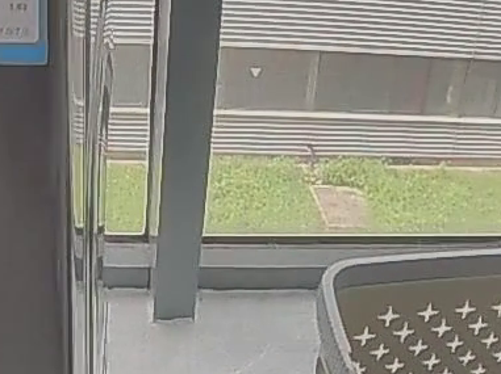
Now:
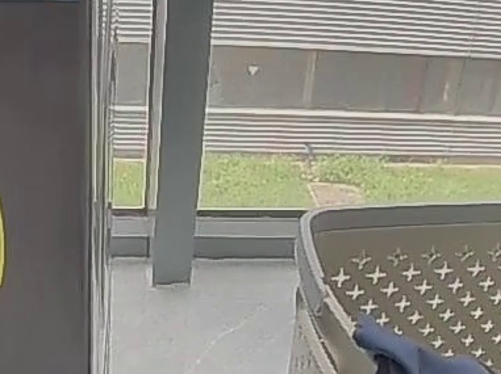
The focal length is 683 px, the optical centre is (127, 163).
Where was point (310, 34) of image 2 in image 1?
[313, 37]
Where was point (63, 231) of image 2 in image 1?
[36, 355]
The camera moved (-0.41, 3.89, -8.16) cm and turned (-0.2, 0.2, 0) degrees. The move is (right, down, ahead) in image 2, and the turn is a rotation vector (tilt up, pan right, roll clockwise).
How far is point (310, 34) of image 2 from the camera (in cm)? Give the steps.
Match in image 1: (313, 37)
Lens distortion: too large to triangulate
Depth: about 111.6 cm
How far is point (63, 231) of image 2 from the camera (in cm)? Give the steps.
Match in image 1: (36, 355)
Lens distortion: too large to triangulate
Depth: about 33.5 cm
